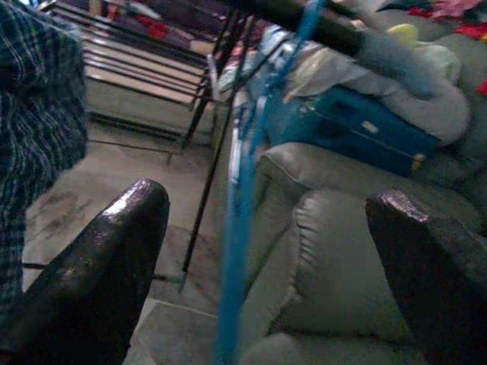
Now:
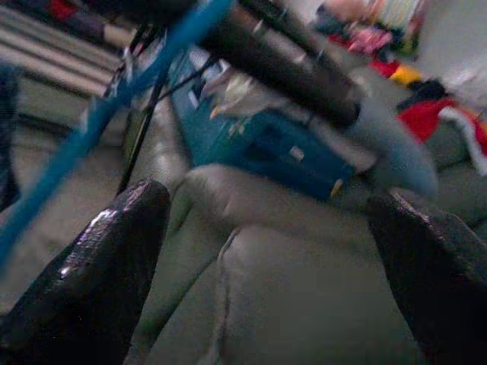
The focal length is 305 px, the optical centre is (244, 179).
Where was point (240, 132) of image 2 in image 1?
[311, 111]
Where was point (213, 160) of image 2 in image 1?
[288, 140]
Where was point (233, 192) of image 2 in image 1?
[306, 163]
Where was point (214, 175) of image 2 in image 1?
[288, 150]
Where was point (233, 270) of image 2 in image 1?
[306, 224]
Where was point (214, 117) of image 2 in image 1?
[287, 102]
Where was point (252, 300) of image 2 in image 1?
[323, 248]
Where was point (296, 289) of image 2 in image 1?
[367, 242]
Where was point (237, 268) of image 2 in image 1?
[309, 223]
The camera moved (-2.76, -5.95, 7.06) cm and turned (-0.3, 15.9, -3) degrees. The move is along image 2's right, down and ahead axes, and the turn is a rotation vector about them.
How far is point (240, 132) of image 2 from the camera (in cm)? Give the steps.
Same point in image 1: (311, 111)
Lens distortion: small
With the camera's turn undone = (311, 111) rotated by (0.3, -15.9, 3) degrees = (229, 112)
Parallax in y = 112 - 132 = -20 px
Pixels from centre = 112 - 179 = -67 px
Depth = (focal length × move down - pixels from centre × move ahead) / parallax = (305 × (-5.95) - (-67) × 7.06) / (-20) = (-1814.75 - (-473.02)) / (-20) = -1341.73 / (-20) = 67.1 cm
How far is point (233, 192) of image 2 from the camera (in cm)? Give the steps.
Same point in image 1: (306, 163)
Lens distortion: small
With the camera's turn undone = (306, 163) rotated by (0.3, -15.9, 3) degrees = (221, 163)
Parallax in y = 163 - 192 = -29 px
Pixels from centre = 163 - 179 = -16 px
Depth = (focal length × move down - pixels from centre × move ahead) / parallax = (305 × (-5.95) - (-16) × 7.06) / (-29) = (-1814.75 - (-112.96)) / (-29) = -1701.79 / (-29) = 58.7 cm
